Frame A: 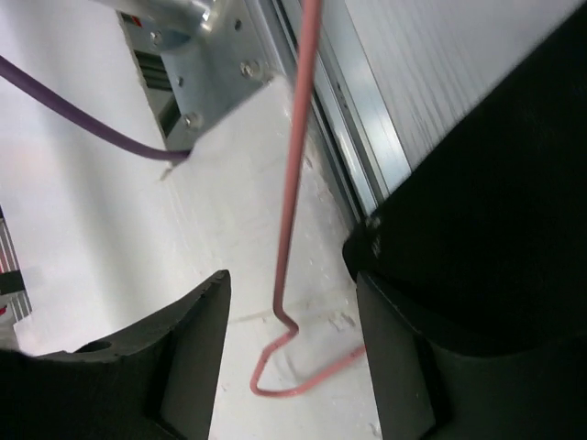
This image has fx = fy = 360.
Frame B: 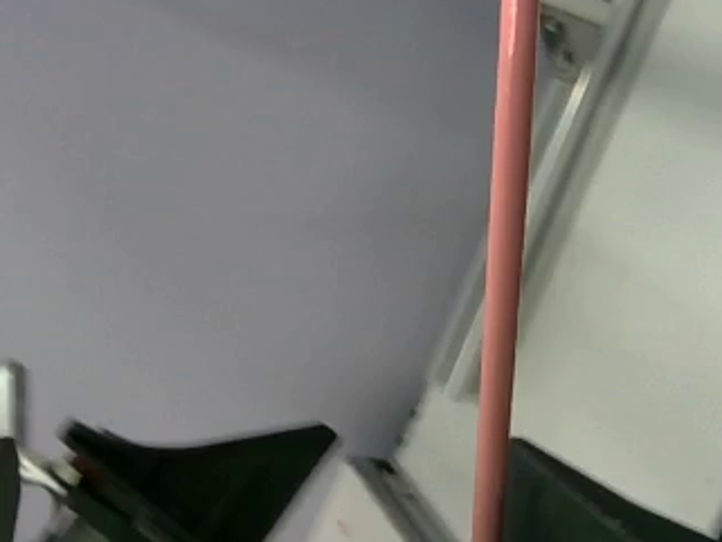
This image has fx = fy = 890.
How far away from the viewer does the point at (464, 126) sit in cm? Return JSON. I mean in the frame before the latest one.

{"value_cm": 13.1}

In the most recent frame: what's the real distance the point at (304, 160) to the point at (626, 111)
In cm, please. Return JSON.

{"value_cm": 23.3}

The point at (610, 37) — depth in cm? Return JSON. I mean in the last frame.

{"value_cm": 63.0}

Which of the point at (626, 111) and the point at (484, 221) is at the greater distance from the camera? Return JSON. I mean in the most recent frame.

{"value": "point at (484, 221)"}

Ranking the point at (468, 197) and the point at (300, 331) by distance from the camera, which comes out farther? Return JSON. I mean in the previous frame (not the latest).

{"value": "point at (300, 331)"}

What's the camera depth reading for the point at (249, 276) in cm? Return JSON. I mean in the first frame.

{"value_cm": 23.5}

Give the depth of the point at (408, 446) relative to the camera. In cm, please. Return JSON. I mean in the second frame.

{"value_cm": 78.4}

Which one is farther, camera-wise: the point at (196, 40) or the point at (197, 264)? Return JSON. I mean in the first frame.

{"value": "point at (197, 264)"}

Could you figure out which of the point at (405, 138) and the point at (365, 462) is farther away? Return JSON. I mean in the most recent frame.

{"value": "point at (365, 462)"}

